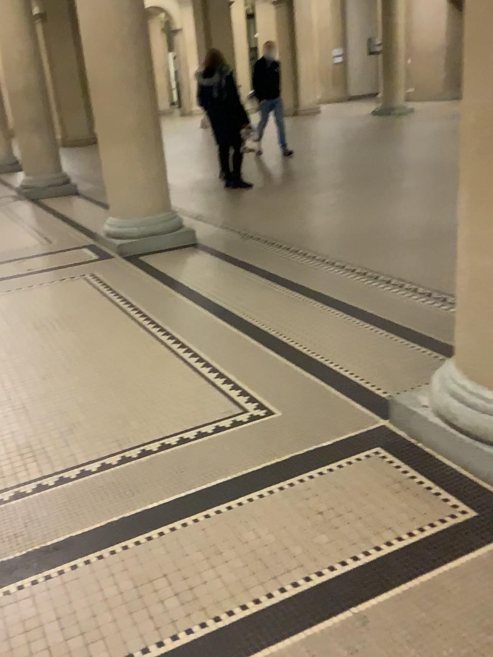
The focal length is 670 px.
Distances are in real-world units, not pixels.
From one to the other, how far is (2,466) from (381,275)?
9.04ft

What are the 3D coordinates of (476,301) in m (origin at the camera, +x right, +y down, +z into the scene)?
(0.74, -0.09, 2.18)

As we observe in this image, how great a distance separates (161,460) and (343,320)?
5.18ft

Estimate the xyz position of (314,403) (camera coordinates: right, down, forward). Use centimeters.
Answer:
(29, 32, 287)

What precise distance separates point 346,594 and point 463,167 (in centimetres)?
128

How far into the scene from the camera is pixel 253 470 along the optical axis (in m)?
2.43

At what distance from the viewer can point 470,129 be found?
2002 mm

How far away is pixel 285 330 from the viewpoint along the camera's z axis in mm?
3690

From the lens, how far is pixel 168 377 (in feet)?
10.7

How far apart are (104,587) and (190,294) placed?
268cm

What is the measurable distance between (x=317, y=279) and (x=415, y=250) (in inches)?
33.5

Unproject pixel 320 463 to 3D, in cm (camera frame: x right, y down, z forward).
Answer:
(27, 49, 243)

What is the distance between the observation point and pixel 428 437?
2.44 metres

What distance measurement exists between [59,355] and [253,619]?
7.36ft

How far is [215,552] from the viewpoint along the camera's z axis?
6.61 ft

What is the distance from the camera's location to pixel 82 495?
237 centimetres

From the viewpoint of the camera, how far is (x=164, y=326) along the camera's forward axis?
3904 mm

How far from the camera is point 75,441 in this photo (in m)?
2.74
